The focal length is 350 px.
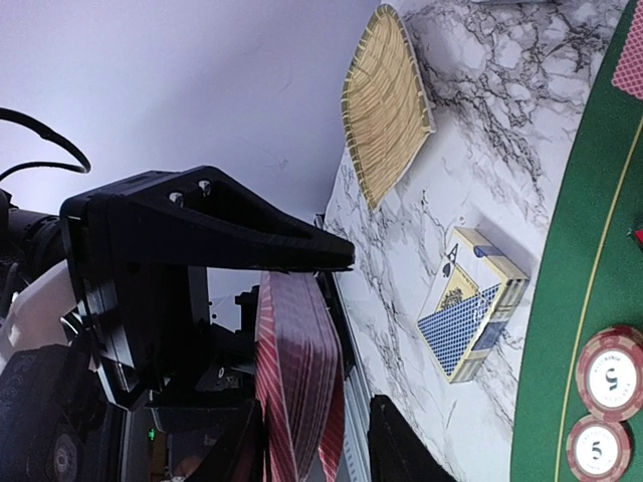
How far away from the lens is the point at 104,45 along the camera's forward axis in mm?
392

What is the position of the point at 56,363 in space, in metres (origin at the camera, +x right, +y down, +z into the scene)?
(-0.071, 0.035, 0.074)

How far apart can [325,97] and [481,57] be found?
0.333 meters

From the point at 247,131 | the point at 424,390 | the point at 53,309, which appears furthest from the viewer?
the point at 247,131

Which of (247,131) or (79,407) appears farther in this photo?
(247,131)

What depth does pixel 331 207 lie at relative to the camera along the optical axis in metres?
0.582

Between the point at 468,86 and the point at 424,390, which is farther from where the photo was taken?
the point at 424,390

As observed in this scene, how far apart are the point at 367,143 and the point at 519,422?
31.9cm

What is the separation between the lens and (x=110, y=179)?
53.8 cm

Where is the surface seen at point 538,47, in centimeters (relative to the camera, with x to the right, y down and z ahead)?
(14.3, -12.1, 16.4)

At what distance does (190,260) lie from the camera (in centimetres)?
10.3

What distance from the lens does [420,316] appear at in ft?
0.857

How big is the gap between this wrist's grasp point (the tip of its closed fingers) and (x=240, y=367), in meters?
0.080

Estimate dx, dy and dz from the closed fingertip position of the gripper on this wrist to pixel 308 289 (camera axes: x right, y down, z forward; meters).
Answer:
(-0.002, -0.037, 0.006)

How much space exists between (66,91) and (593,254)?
2.121ft

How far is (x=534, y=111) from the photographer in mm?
174

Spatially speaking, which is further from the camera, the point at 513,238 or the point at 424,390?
the point at 424,390

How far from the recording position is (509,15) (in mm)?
184

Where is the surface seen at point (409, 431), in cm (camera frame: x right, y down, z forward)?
(2.3, 4.6, 7.2)

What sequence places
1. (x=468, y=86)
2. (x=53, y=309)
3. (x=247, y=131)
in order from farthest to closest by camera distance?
1. (x=247, y=131)
2. (x=468, y=86)
3. (x=53, y=309)

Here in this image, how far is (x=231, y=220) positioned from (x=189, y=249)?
0.041 meters

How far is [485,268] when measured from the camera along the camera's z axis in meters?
0.193

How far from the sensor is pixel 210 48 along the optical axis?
43.7 cm

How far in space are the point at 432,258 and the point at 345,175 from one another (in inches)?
10.49

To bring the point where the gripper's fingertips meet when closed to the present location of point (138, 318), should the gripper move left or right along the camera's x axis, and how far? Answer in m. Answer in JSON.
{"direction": "left", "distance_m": 0.066}

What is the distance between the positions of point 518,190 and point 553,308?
78 millimetres

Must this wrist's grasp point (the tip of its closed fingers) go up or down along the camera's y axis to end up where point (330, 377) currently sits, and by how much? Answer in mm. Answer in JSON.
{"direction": "up", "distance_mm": 20}
